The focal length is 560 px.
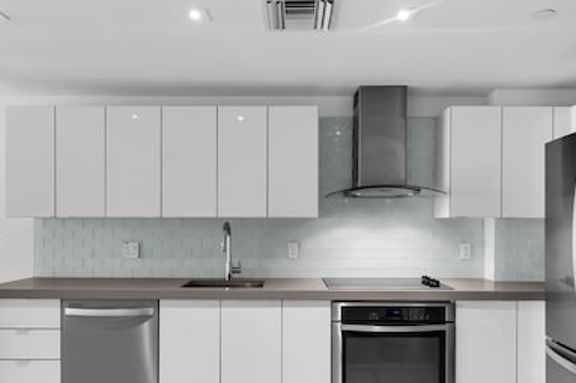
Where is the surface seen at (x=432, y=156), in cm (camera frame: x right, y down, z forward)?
(109, -26, 430)

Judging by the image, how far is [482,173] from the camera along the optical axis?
12.8ft

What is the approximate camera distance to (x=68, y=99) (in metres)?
4.36

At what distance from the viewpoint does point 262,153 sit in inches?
154

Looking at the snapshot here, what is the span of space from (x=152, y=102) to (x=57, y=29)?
1.36m

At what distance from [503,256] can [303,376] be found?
176cm

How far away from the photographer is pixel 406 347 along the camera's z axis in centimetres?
345

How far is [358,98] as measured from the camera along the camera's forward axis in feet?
13.3

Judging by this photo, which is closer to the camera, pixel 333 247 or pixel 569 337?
pixel 569 337

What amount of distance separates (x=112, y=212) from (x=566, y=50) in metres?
3.03

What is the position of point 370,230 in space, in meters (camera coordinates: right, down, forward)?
(0.63, 0.30, 4.25)

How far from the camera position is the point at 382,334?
3443mm

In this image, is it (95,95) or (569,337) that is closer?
(569,337)

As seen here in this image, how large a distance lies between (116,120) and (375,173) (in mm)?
1830

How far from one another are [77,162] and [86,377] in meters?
1.45

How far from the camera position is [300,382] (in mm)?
3429

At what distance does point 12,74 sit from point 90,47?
0.92 metres

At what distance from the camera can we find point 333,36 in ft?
10.1

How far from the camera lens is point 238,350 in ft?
11.3

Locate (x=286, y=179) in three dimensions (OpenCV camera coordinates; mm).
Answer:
(-11, -79, 3893)
